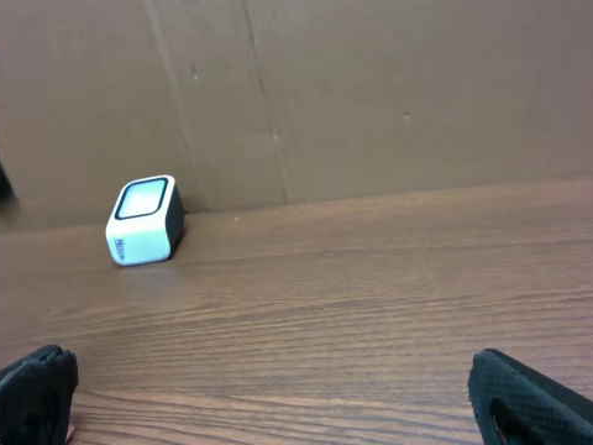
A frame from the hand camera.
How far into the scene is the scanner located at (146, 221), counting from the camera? About 543 millimetres
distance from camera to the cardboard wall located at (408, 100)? About 560 millimetres
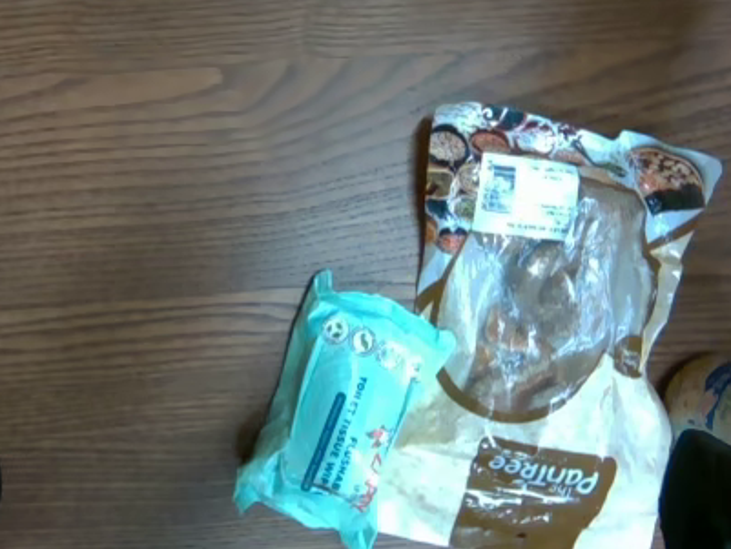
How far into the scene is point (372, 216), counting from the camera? About 324 millimetres
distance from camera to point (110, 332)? About 300 millimetres
